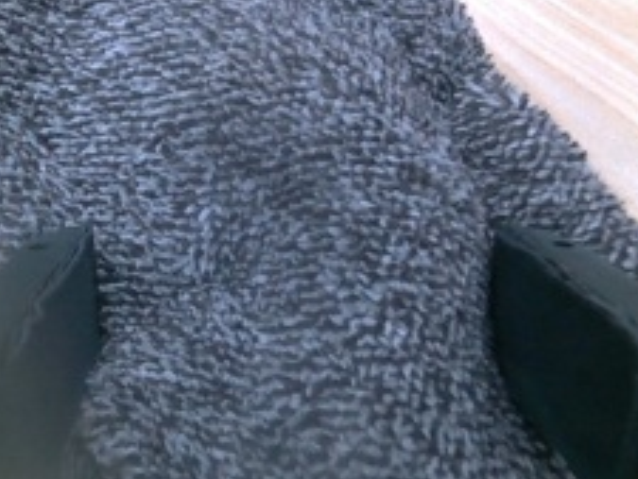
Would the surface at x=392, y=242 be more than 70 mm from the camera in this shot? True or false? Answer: true
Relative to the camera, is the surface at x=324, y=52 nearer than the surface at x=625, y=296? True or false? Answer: false
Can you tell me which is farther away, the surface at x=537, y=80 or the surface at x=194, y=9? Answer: the surface at x=537, y=80
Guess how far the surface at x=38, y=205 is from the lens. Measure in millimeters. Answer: 99 mm
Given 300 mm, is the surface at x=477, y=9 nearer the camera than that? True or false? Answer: true
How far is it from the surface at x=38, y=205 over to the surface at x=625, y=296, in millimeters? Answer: 87 mm
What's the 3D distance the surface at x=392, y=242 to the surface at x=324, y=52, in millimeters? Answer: 46 mm
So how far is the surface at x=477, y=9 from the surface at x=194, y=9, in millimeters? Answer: 74 mm
